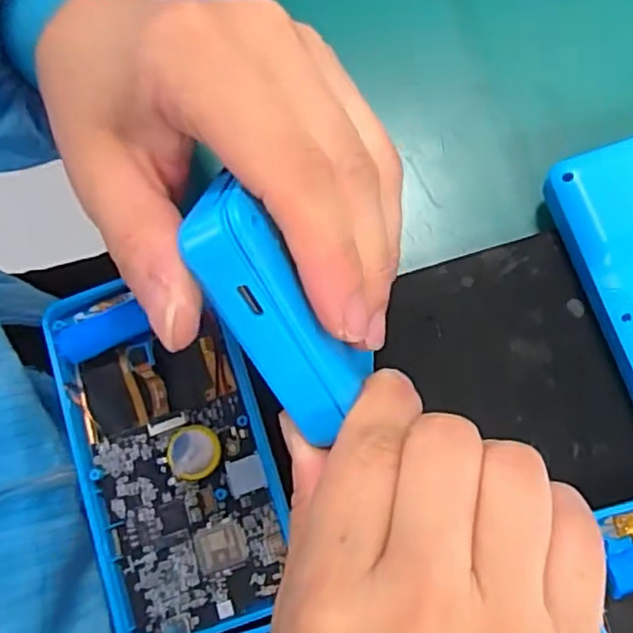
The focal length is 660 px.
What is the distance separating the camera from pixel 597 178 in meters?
0.258

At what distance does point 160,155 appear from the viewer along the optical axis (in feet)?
0.565

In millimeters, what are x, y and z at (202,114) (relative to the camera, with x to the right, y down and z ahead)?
(-24, -44, 151)

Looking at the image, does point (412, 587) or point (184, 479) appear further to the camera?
point (184, 479)

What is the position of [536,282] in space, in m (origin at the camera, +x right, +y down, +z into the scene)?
(0.094, -0.014, 0.271)

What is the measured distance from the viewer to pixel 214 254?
5.91 inches

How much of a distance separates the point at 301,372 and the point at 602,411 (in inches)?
6.21

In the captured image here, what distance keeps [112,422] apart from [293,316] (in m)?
0.143

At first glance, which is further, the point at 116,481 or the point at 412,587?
the point at 116,481

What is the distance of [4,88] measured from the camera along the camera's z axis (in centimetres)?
21.7

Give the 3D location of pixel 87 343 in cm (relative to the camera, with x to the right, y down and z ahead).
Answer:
(-8.6, 1.1, 26.6)

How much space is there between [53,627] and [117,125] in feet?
0.622

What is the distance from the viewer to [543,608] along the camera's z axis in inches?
5.11

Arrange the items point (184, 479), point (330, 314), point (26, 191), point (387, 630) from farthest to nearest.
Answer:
point (26, 191) > point (184, 479) > point (330, 314) > point (387, 630)

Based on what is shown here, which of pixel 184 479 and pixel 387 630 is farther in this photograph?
pixel 184 479

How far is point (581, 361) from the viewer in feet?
0.861

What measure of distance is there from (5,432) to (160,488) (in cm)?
6.3

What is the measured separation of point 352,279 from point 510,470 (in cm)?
5.6

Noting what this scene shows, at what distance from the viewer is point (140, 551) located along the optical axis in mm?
250

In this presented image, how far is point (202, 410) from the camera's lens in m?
0.258

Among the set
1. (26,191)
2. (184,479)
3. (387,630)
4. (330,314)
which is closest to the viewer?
(387,630)

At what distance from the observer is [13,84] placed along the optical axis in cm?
21.8
